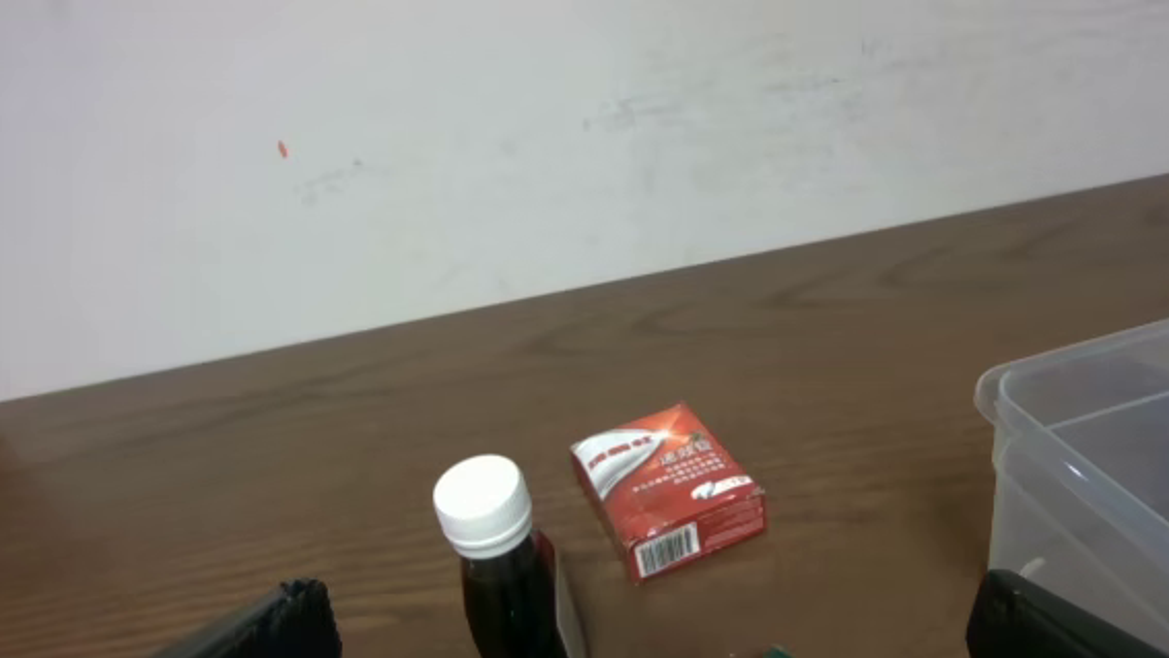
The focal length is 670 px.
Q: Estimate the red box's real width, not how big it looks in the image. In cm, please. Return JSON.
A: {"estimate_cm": 6.8}
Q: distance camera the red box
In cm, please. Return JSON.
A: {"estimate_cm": 31.7}
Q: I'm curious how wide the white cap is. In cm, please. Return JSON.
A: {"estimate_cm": 2.9}
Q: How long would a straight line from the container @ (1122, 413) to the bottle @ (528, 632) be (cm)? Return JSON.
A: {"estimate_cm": 25.5}
